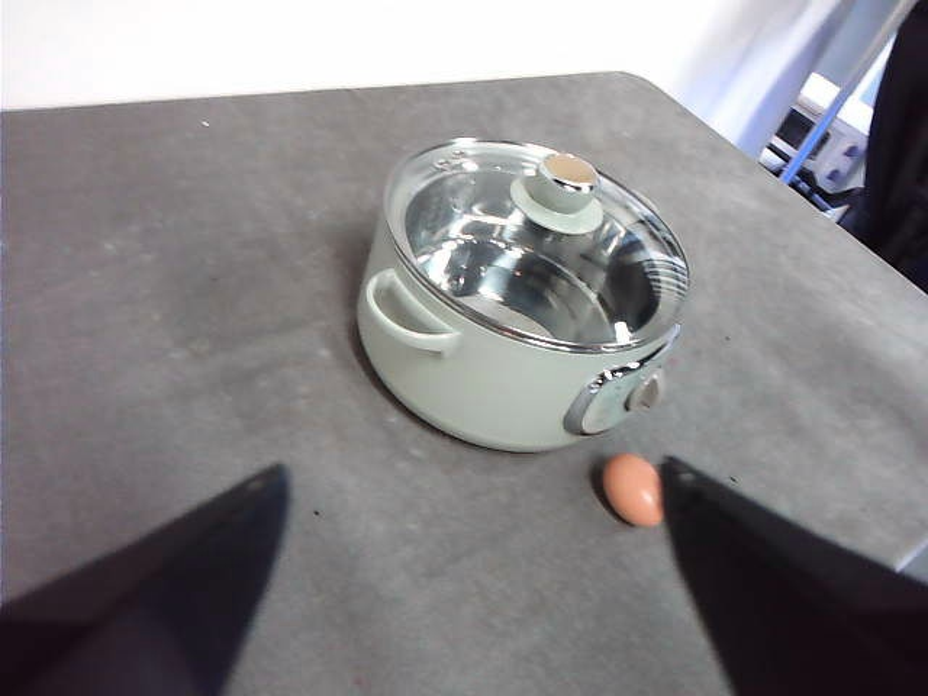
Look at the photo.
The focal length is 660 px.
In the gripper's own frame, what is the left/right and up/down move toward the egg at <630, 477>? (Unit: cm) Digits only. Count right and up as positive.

[11.6, -19.2]

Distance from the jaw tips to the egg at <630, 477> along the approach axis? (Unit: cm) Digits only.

31.4

